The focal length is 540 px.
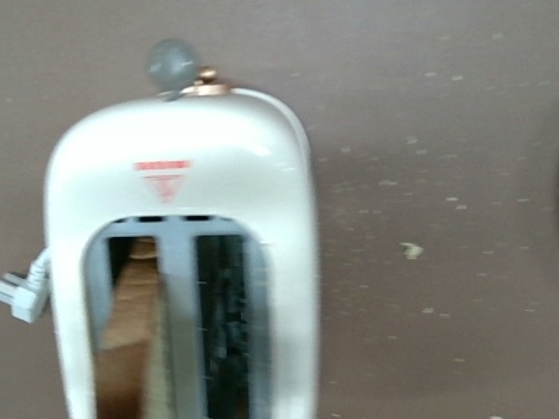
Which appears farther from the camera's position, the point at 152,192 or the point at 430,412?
the point at 430,412

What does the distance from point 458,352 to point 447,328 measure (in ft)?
0.077

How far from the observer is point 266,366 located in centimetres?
26.1

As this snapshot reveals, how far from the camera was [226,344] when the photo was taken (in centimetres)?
27.3

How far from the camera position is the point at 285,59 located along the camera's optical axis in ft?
1.266

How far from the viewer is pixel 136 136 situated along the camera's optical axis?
0.237 metres

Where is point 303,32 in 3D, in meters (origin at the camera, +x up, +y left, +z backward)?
(0.122, -0.016, -0.382)

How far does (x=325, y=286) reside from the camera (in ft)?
1.392

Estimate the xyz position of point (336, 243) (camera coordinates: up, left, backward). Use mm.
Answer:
(-26, -43, -416)

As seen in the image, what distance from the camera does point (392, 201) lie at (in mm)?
409

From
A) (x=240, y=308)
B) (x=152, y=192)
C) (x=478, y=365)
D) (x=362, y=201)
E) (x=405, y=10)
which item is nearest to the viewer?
(x=152, y=192)

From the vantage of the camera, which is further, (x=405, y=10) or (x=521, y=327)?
(x=521, y=327)

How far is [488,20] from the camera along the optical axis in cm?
38.2

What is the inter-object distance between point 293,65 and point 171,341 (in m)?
0.216

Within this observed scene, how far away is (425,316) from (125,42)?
0.305 m

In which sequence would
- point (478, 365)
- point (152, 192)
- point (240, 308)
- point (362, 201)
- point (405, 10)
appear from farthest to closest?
point (478, 365) > point (362, 201) > point (405, 10) > point (240, 308) > point (152, 192)

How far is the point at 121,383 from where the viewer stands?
200 mm

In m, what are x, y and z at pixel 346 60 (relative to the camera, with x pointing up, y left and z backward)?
(0.104, -0.047, -0.386)

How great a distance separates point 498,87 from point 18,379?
17.24 inches

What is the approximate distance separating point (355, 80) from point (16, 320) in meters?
0.323

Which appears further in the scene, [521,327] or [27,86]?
[521,327]

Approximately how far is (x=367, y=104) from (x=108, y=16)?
0.630ft

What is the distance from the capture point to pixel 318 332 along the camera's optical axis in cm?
43.3
